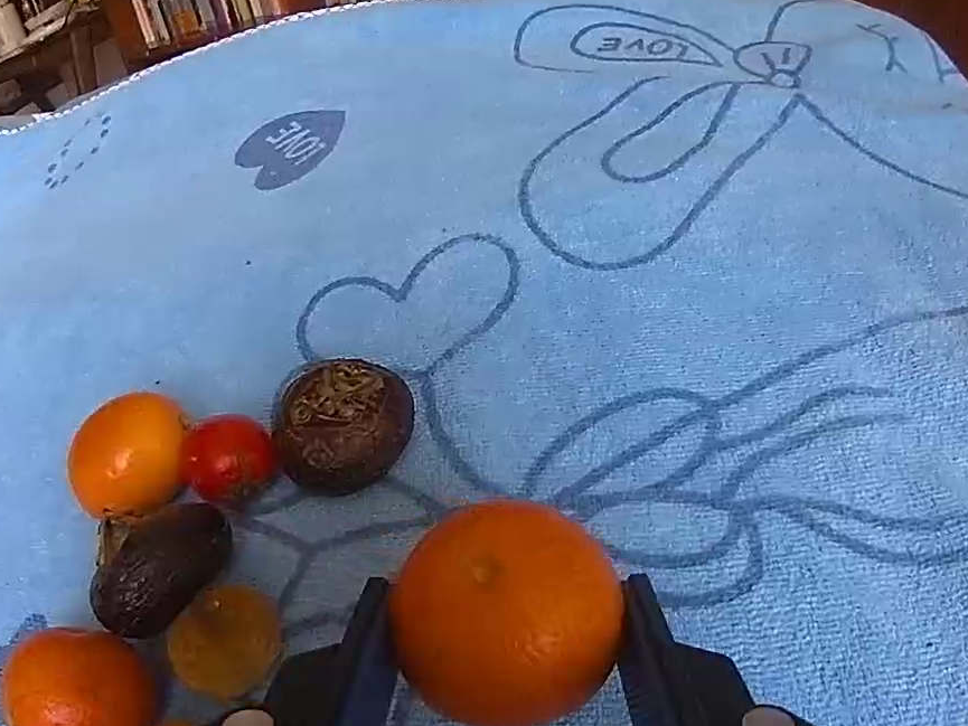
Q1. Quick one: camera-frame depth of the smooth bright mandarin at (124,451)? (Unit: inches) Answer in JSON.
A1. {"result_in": 6.8}

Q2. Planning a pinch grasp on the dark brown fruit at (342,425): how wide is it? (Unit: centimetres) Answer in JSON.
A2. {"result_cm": 3.8}

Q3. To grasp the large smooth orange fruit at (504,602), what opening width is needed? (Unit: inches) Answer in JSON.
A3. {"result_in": 1.5}

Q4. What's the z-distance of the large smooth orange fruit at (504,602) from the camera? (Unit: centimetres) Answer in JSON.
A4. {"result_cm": 10.1}

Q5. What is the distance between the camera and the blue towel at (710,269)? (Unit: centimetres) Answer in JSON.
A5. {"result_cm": 21.5}

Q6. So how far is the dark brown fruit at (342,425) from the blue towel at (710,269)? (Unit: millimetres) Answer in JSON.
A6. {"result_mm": 126}

